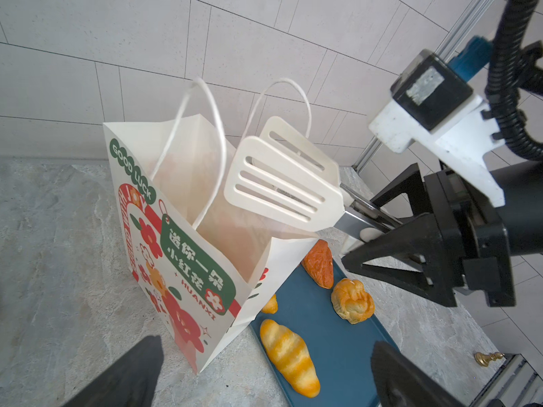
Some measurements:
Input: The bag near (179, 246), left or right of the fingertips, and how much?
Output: Something like 8.1 cm left.
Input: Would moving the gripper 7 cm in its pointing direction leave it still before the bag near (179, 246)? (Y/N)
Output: Y.
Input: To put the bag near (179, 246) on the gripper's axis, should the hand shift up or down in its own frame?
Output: Move the gripper down.
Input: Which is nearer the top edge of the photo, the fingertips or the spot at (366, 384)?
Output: The fingertips are closer to the top edge than the spot at (366, 384).
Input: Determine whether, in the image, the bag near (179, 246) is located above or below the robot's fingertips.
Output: The bag near (179, 246) appears above the robot's fingertips in the image.
